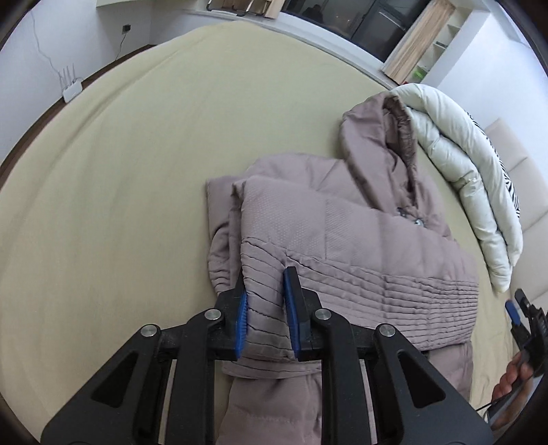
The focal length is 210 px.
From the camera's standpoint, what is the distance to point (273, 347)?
11.0cm

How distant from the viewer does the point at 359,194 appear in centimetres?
24.4

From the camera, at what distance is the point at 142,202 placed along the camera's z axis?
157 mm

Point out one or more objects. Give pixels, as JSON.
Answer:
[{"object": "mauve puffer coat", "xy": [342, 233]}, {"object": "beige bed", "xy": [136, 170]}]

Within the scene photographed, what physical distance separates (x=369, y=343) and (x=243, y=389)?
9.8 cm

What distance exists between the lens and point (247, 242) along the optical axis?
12.1 centimetres

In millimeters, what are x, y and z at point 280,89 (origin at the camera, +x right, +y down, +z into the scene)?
(14, -289, 376)

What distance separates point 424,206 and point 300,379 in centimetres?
32.0

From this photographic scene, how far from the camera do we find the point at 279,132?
289 mm

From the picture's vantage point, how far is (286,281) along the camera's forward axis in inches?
4.25

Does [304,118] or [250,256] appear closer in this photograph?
[250,256]

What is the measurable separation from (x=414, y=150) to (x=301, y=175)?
11.48 inches

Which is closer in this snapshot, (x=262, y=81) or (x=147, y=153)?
(x=147, y=153)

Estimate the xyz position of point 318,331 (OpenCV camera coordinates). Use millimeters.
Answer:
(17, 40, 72)

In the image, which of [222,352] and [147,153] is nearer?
[222,352]

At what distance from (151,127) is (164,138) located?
0.03 m

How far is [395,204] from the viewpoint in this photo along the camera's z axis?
252mm

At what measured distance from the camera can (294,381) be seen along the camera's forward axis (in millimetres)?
118
